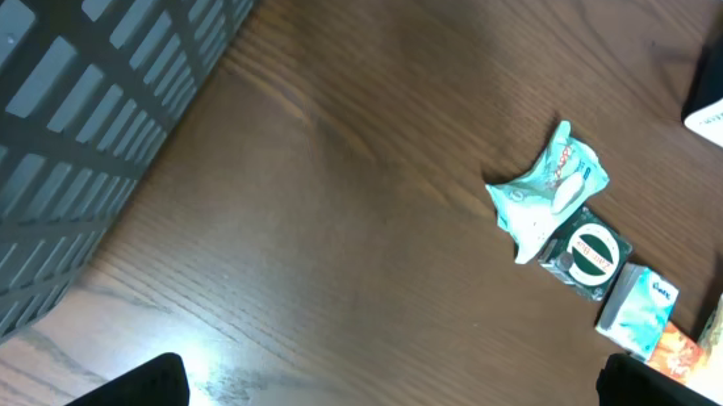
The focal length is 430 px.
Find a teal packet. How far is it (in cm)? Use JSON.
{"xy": [539, 199], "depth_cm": 36.3}
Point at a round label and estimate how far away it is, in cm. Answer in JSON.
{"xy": [592, 245], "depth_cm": 38.2}
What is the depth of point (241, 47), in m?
0.337
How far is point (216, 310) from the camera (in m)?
0.332
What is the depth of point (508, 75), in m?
0.392
